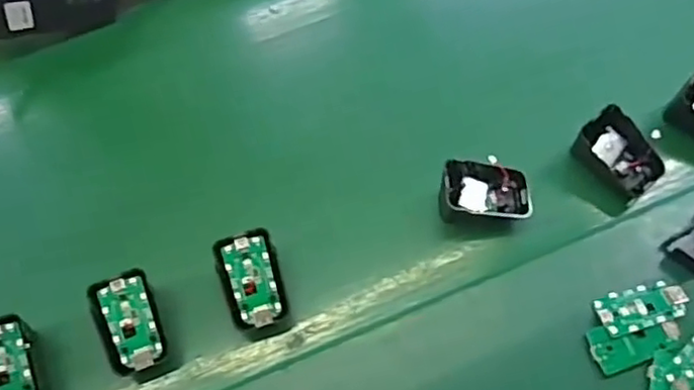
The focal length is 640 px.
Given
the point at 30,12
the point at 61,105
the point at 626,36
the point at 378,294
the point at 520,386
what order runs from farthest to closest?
the point at 626,36 → the point at 61,105 → the point at 30,12 → the point at 378,294 → the point at 520,386

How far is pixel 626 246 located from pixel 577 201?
0.163 ft

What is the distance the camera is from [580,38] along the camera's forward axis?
837 mm

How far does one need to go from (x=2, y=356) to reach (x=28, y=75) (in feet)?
0.93

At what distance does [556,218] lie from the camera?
500 mm

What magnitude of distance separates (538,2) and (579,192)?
41.2 centimetres

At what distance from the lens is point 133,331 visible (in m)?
0.46

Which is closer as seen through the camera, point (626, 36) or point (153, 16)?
point (153, 16)

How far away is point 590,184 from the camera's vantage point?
522mm

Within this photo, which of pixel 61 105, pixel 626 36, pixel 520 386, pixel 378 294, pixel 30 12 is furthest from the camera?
pixel 626 36

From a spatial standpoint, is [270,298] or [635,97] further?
[635,97]

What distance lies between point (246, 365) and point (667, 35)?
0.67 meters

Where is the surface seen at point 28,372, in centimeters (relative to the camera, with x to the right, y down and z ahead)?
(-22.2, 12.4, 44.7)

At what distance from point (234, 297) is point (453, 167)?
0.634 ft

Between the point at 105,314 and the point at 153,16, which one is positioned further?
the point at 153,16

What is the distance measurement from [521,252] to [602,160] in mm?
102

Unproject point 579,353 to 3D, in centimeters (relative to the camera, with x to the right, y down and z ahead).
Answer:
(16.4, 11.2, 45.4)

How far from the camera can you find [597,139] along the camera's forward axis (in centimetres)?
50.7

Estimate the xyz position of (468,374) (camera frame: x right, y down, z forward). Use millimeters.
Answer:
(85, 125, 448)

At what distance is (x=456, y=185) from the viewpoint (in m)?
0.49

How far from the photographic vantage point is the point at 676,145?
0.56 meters

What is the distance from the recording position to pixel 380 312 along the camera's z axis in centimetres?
48.2

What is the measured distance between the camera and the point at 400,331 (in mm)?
460
